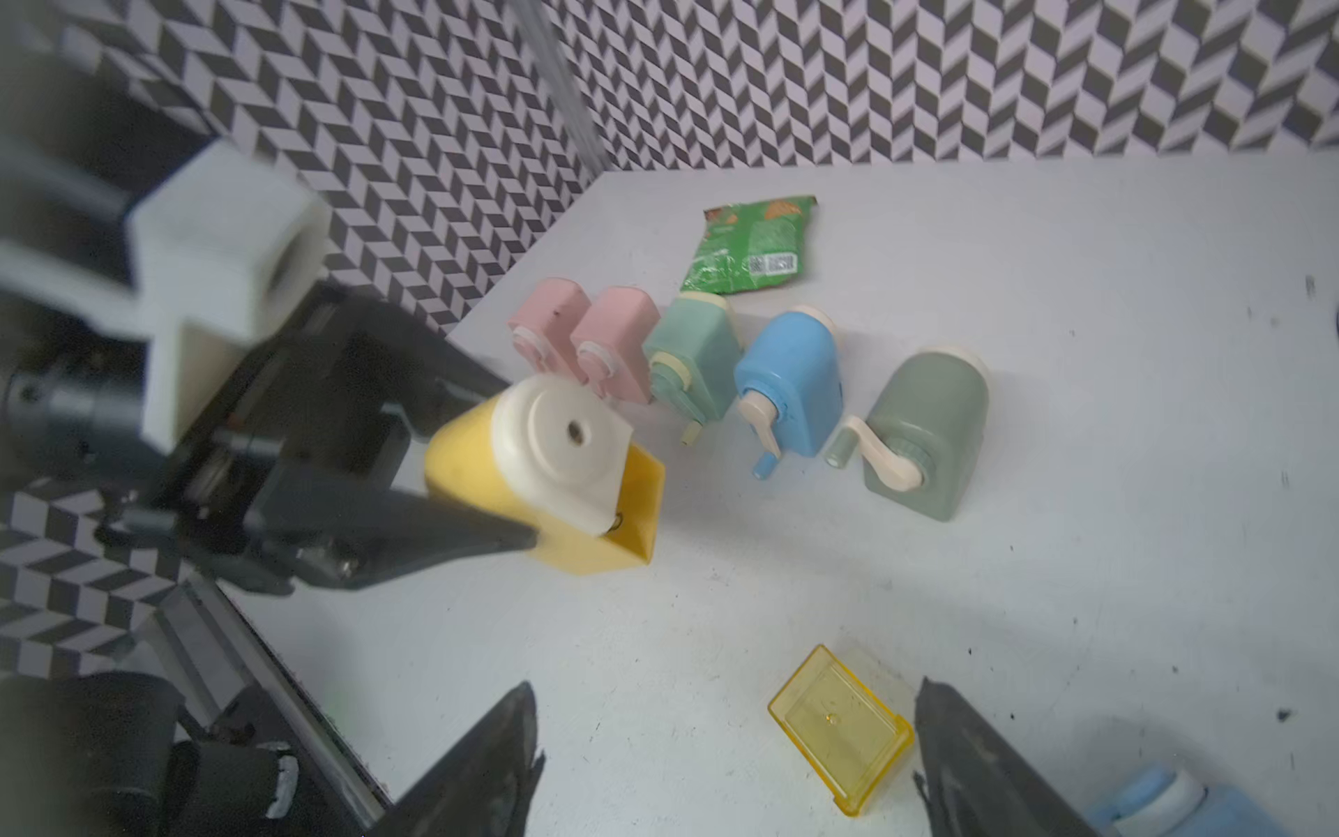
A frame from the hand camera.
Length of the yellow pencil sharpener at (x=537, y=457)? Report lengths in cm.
Best guess, 9.1 cm.
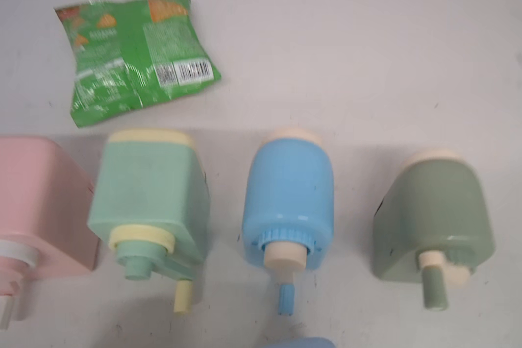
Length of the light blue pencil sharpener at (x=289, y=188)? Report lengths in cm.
Best guess, 11.7 cm.
